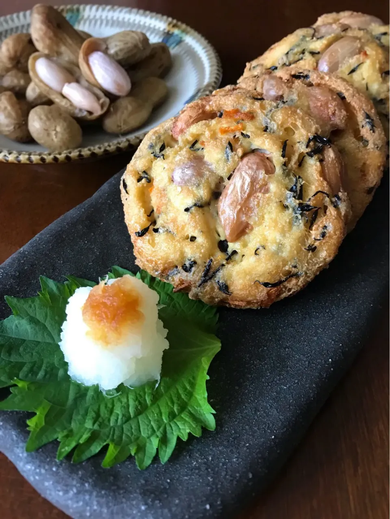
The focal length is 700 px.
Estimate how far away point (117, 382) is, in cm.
17.6
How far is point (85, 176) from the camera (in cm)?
25.2
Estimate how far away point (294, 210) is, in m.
0.187
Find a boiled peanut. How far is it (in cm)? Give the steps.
Position in the image: (244, 194)
Endpoints: (226, 239), (261, 153)
Size in pixels = √((261 − 226)² + (239 − 153)²) = 93 px
True size ≈ 2.5 cm
Depth = focal length × true size / size in pixels = 700 × 2.5 / 93 = 18.8 cm
